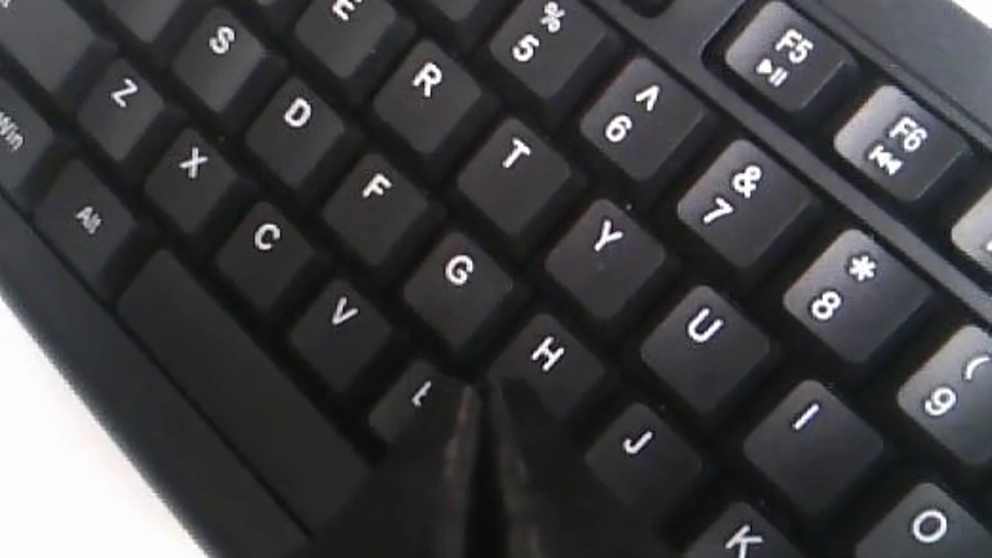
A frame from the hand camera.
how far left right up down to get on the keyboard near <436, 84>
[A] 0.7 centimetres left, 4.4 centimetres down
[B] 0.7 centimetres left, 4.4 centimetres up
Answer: [B] 0.7 centimetres left, 4.4 centimetres up
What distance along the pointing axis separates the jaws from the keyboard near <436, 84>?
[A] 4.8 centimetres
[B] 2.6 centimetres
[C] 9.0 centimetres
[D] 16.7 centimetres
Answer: [A] 4.8 centimetres
